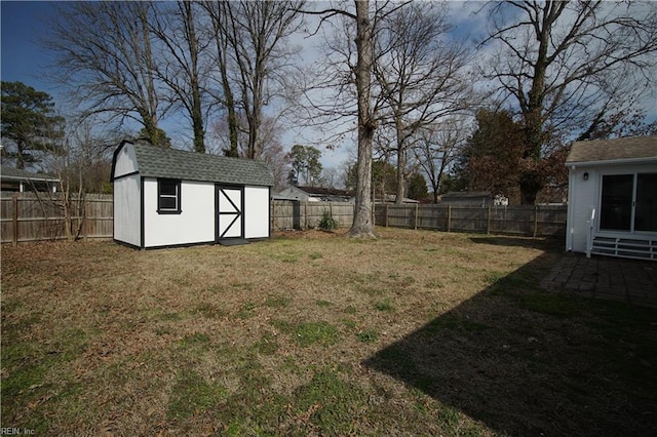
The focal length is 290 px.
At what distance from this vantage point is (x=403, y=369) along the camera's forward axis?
8.85 ft

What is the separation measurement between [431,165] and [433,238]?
82.1 feet

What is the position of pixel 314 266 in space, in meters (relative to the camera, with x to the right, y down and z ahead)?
(-0.33, 1.15, 7.05)

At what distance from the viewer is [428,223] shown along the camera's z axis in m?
17.8

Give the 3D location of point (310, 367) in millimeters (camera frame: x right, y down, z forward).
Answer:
(-169, 1403, 2748)

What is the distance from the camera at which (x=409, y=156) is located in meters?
26.2

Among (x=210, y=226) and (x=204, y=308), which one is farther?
(x=210, y=226)

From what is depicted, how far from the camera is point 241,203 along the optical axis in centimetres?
1179

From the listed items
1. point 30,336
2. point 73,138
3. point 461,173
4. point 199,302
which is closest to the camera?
point 30,336

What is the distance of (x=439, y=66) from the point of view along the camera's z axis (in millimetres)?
10234

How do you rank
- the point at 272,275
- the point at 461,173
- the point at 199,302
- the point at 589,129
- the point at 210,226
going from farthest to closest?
the point at 461,173, the point at 589,129, the point at 210,226, the point at 272,275, the point at 199,302

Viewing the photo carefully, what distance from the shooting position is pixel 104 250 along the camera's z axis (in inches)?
363

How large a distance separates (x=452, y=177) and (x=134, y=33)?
3820 cm

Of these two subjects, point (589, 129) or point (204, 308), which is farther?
point (589, 129)

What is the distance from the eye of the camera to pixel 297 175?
55.6 m

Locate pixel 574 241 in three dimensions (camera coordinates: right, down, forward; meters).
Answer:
(7.92, 0.74, 9.42)

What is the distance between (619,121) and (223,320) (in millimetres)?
20973

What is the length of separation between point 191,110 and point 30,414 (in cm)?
1870

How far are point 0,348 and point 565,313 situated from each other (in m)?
6.85

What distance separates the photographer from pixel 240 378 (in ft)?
8.52

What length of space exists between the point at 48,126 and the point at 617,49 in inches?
1015

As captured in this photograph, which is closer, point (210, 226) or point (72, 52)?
point (210, 226)

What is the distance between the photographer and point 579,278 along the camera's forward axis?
602cm
